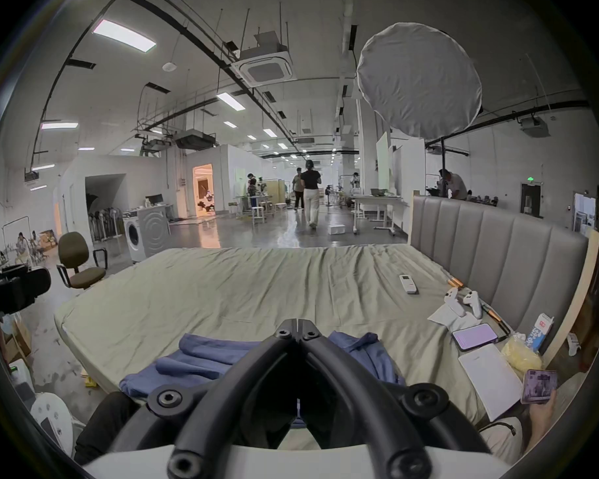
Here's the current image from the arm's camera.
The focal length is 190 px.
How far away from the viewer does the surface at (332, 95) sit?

about 5.97 meters

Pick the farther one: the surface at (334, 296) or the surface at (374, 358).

the surface at (334, 296)

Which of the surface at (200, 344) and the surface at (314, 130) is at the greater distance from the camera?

the surface at (314, 130)

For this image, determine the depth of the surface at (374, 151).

about 5.45 meters

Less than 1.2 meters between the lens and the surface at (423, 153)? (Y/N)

N

